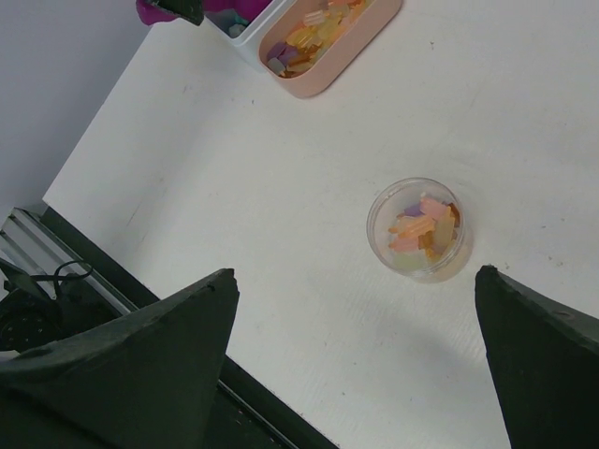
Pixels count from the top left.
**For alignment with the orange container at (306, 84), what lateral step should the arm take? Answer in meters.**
Best guess: 0.058 m to the left.

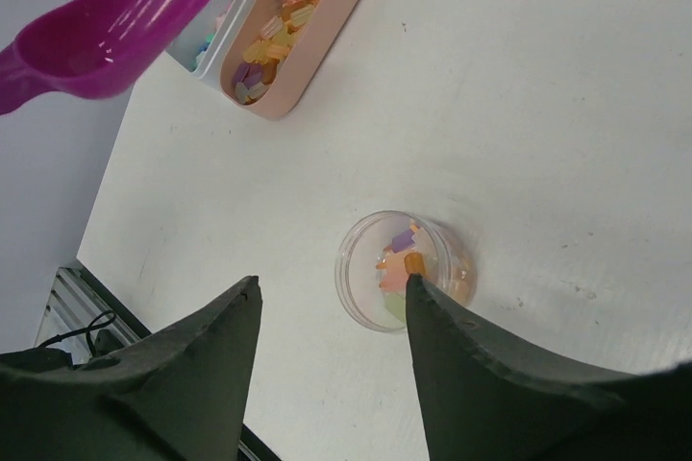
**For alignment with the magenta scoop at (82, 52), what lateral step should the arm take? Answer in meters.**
Best guess: 0.147 m to the left.

